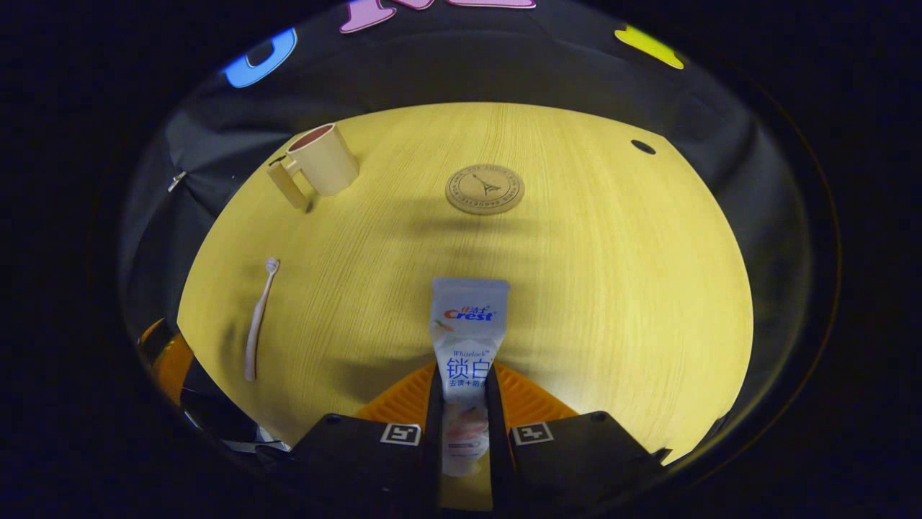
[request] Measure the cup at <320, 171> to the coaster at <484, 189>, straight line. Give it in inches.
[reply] The distance is about 8.5 in.
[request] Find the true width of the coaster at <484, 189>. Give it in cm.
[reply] It's about 9.2 cm across.
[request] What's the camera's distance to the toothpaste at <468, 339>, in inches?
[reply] About 4.7 in from the camera.
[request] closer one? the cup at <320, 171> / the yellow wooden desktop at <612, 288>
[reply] The yellow wooden desktop, by the look of it.
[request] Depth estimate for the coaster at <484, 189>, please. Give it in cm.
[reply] 25.6 cm, roughly.
